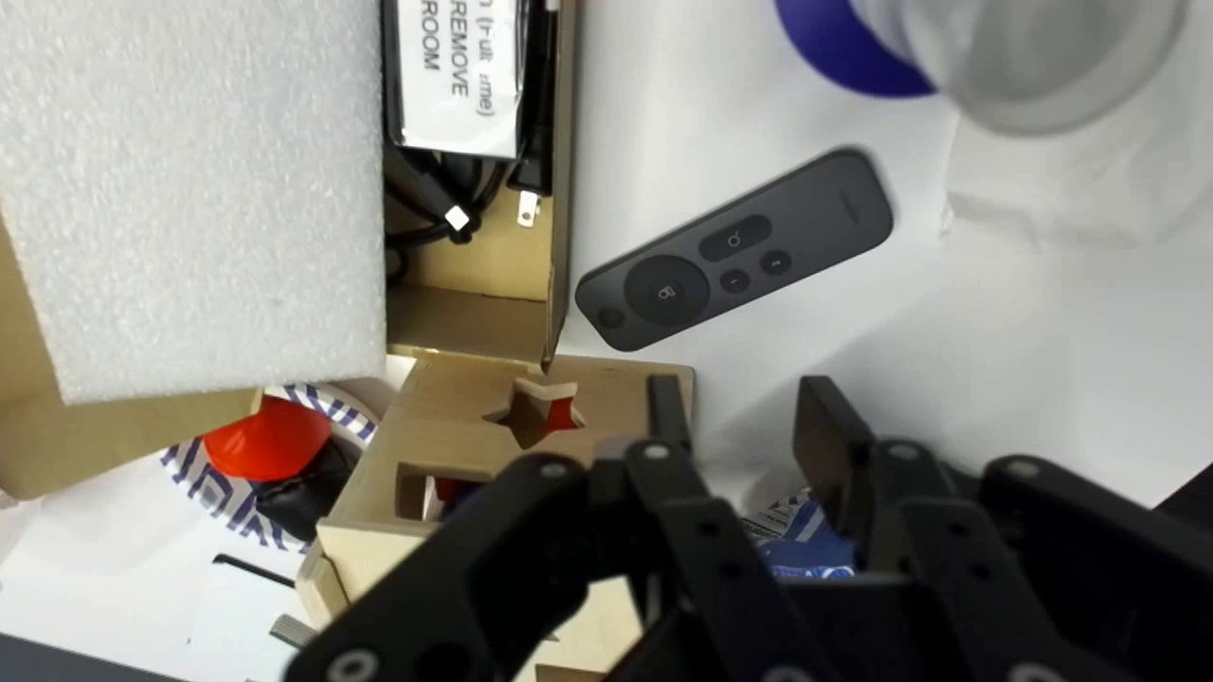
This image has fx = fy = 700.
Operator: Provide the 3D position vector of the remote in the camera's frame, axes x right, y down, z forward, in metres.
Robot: (0.053, -0.042, 0.302)
